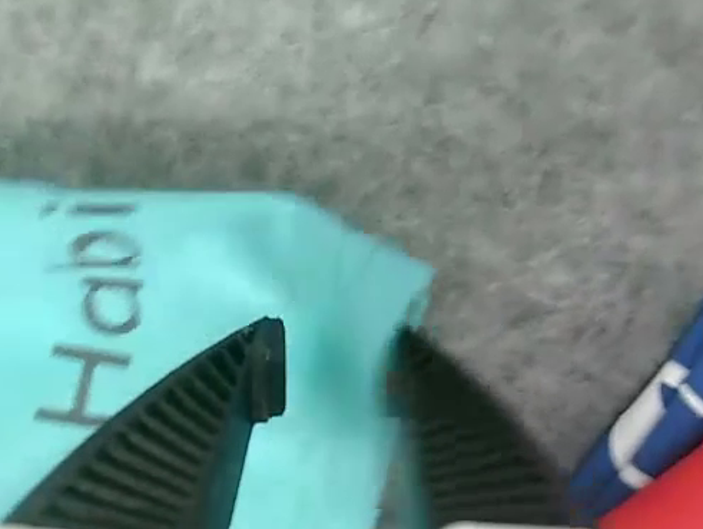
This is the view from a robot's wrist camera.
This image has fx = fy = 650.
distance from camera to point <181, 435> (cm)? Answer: 9.8
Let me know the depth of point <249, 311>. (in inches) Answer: 5.3
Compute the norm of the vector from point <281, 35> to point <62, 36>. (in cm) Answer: 5.1
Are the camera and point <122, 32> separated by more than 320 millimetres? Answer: no
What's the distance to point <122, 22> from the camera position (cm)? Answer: 14.4
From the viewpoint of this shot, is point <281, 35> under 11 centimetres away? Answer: no
